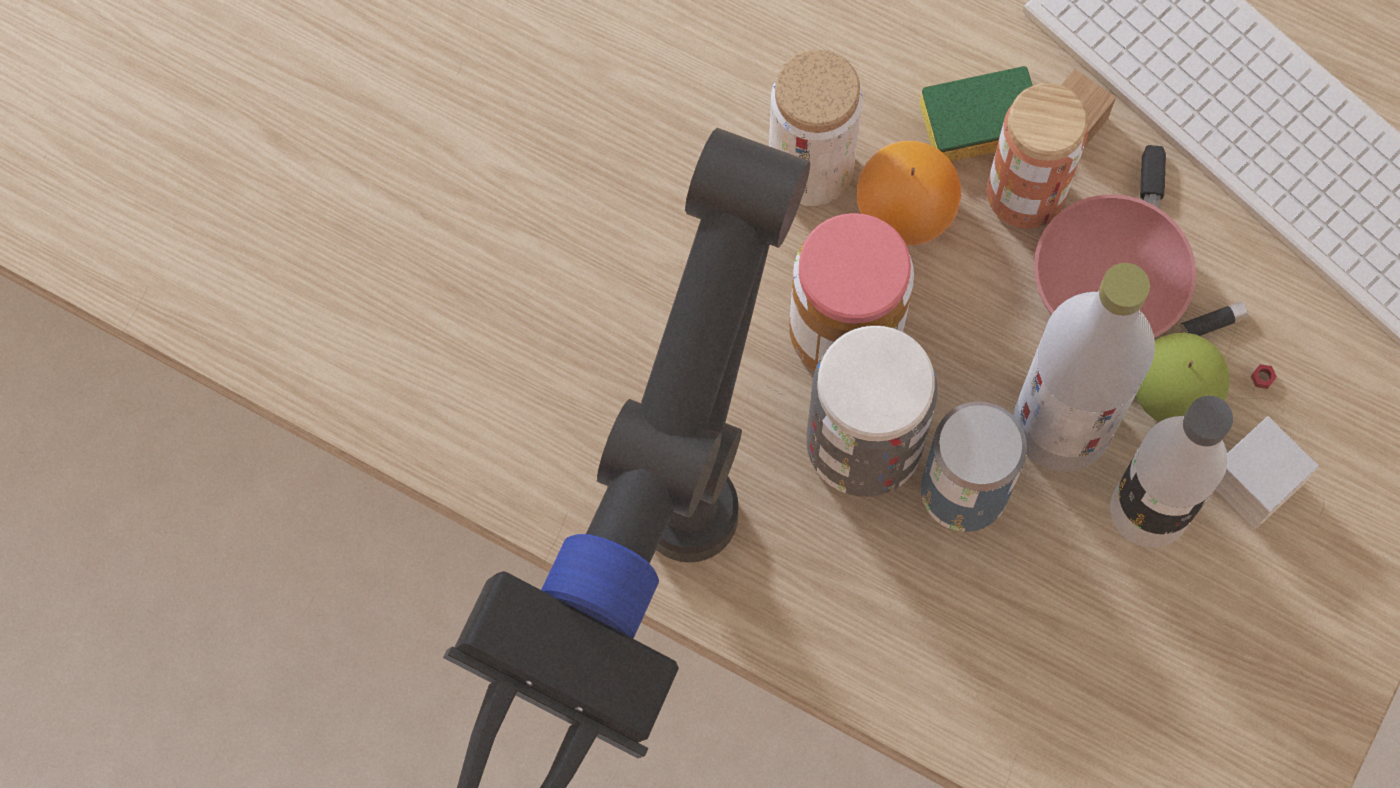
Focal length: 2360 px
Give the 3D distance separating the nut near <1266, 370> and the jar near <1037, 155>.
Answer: Approx. 0.26 metres.
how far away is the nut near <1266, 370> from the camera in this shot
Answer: Approx. 1.80 metres.
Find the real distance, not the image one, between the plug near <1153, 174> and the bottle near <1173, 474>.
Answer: Approx. 0.32 metres.
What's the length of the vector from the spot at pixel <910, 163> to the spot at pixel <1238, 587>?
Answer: Approx. 0.40 metres.
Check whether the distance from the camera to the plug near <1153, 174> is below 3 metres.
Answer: Yes.
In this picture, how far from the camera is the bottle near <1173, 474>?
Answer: Approx. 1.62 metres.
